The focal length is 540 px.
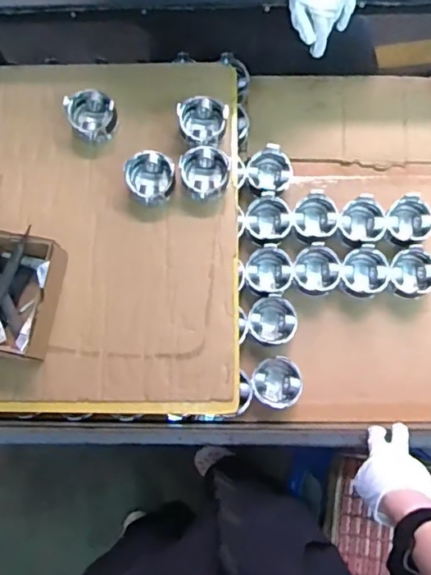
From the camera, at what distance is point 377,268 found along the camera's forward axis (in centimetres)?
101.3

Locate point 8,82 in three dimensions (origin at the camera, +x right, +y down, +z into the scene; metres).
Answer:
(-0.410, -0.407, 1.049)

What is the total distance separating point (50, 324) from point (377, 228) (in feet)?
2.070

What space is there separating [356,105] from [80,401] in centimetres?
80.9

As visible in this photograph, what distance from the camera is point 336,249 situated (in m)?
1.043

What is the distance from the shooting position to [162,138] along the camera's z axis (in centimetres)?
99.2

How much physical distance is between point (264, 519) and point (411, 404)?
0.535 m

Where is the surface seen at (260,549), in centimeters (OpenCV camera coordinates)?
(4.2, 24.1, 50.4)

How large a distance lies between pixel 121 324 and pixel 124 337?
2.4 centimetres

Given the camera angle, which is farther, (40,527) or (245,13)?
(40,527)

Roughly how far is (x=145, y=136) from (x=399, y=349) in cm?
62.5

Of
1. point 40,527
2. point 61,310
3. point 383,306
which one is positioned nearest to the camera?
point 61,310

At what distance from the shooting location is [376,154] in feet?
3.663

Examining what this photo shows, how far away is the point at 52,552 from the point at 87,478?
0.202m

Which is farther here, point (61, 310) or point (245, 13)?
point (245, 13)

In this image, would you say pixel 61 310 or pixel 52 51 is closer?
pixel 61 310

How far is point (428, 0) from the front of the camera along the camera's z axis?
37.93 inches

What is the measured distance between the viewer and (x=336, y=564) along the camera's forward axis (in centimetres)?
55.3

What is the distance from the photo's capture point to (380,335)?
3.438 feet

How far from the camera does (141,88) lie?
1.057 m

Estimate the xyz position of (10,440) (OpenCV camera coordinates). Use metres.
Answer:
(-0.305, 0.227, 0.795)

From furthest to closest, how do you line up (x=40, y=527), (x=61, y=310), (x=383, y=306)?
(x=40, y=527) > (x=383, y=306) > (x=61, y=310)

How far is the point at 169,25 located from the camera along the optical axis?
44.09 inches
